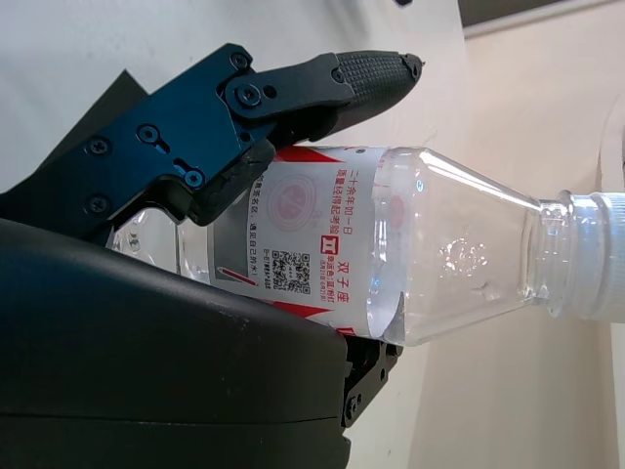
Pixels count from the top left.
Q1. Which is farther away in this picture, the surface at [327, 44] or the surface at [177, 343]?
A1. The surface at [327, 44]

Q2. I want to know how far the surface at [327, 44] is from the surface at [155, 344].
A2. 13.4 inches

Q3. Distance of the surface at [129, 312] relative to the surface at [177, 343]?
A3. 0.3 inches

